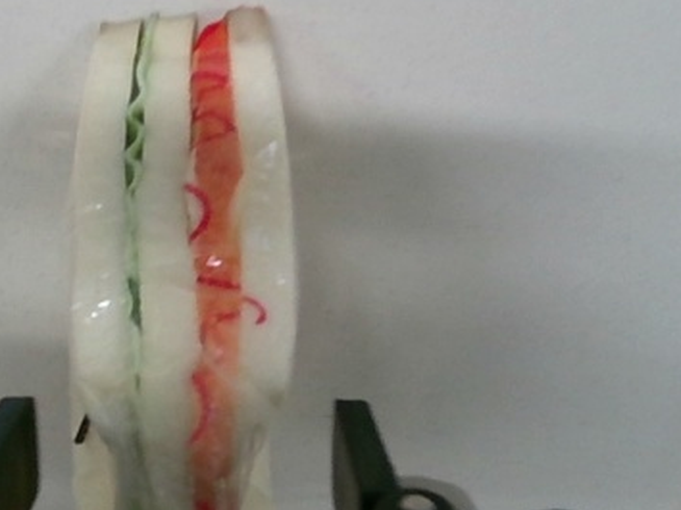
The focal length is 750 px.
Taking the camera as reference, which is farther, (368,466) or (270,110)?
(270,110)

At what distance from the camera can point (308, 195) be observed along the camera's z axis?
22.2 centimetres

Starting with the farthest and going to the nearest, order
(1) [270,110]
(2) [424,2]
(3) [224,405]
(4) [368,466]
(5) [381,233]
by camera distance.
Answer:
1. (5) [381,233]
2. (2) [424,2]
3. (1) [270,110]
4. (3) [224,405]
5. (4) [368,466]

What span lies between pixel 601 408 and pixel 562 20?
12.8 centimetres

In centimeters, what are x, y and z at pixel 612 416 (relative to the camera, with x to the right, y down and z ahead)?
(8.9, 5.3, 26.6)

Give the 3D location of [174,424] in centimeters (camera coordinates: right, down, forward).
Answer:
(-3.3, 3.4, 14.9)

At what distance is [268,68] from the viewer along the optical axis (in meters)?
0.187

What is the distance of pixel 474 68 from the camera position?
8.57 inches

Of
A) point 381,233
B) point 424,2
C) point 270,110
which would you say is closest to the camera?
point 270,110

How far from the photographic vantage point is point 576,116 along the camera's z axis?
228 millimetres

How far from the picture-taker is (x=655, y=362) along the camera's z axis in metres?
0.262

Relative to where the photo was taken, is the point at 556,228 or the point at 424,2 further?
the point at 556,228

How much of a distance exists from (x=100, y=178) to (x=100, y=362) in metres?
0.044

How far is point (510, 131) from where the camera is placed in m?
0.226

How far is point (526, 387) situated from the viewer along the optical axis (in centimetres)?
25.7

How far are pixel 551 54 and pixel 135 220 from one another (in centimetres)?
13.1

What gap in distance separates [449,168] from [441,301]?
0.140 ft

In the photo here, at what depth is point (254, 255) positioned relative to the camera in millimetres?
165

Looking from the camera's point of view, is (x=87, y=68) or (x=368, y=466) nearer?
(x=368, y=466)

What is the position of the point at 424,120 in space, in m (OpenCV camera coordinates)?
(0.024, -0.040, 0.220)

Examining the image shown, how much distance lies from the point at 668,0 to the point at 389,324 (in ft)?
0.409

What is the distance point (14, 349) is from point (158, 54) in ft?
0.340

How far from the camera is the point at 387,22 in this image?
8.23 inches
